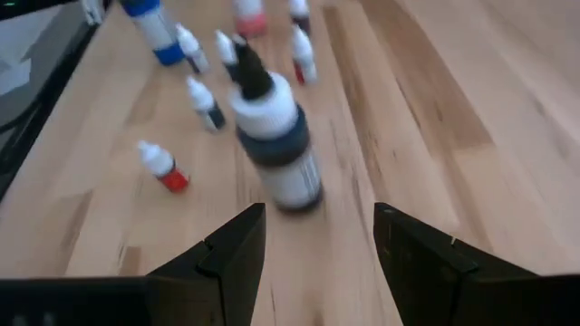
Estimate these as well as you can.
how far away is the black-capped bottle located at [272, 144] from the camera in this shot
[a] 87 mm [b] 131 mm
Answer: b
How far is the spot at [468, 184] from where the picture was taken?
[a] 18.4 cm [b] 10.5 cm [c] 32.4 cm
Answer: a
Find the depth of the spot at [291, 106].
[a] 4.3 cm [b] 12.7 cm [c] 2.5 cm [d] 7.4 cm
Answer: b
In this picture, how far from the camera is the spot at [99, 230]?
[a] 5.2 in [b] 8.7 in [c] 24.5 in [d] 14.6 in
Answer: b
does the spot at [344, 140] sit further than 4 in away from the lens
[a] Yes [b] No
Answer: a
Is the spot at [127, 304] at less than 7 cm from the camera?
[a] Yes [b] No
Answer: a
